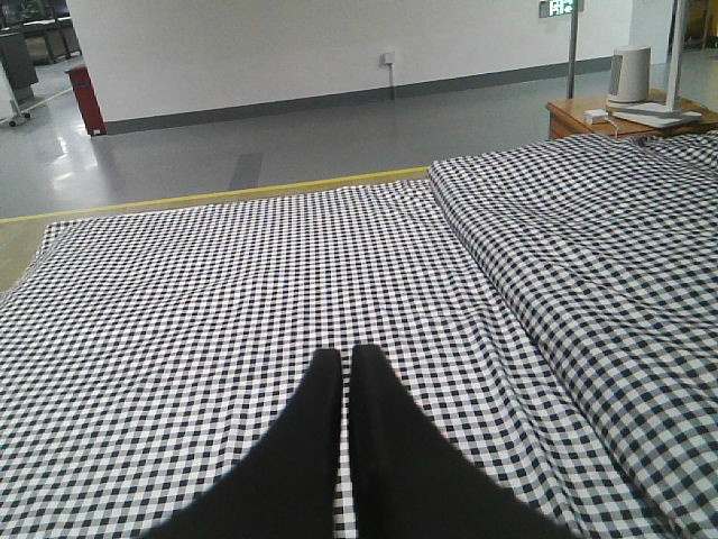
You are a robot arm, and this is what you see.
Q1. Say whether the point at (540,383) sits closer to the lens than the point at (195,76) does.
[1] No [2] Yes
A1. [2] Yes

Q2. Say whether the point at (552,183) sits closer to the lens than the point at (64,417) does.
[1] No [2] Yes
A2. [1] No

Q3. Say whether the point at (68,438) sits closer to the lens than the point at (157,257) does.
[1] No [2] Yes
A3. [2] Yes

Q4. What is the depth value of the point at (618,446)?
[1] 598 millimetres [2] 257 millimetres [3] 392 millimetres
A4. [1] 598 millimetres

Q5. Distance between the point at (618,446) and the point at (195,76) please
[1] 6916 millimetres [2] 4372 millimetres
A5. [2] 4372 millimetres

Q6. How far apart, point to point, are the point at (64,417) and the point at (552,183)?
[1] 4166 millimetres [2] 2031 millimetres [3] 990 millimetres
A6. [3] 990 millimetres

